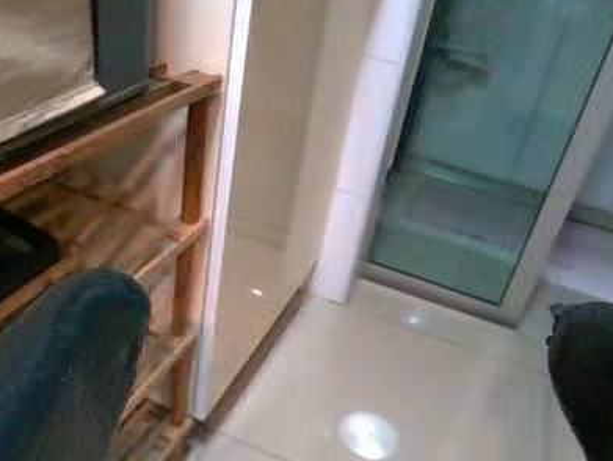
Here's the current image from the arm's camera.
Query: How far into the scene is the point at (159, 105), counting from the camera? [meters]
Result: 0.597 meters.
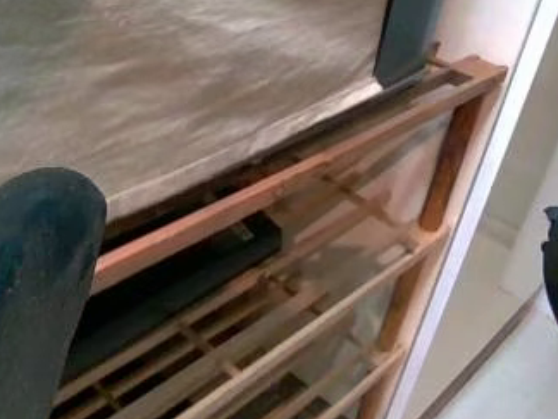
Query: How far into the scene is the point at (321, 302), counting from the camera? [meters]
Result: 0.642 meters.
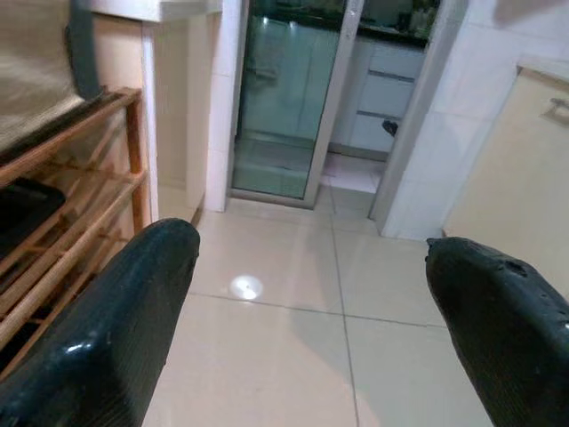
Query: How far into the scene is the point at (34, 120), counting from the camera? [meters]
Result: 0.443 meters.
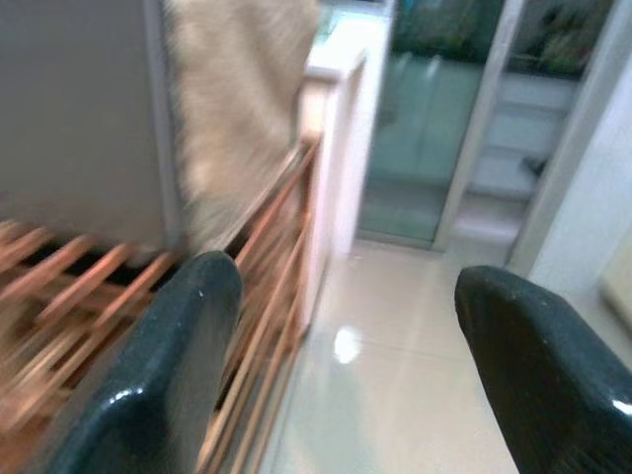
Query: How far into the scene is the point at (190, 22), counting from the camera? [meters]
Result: 0.285 meters.
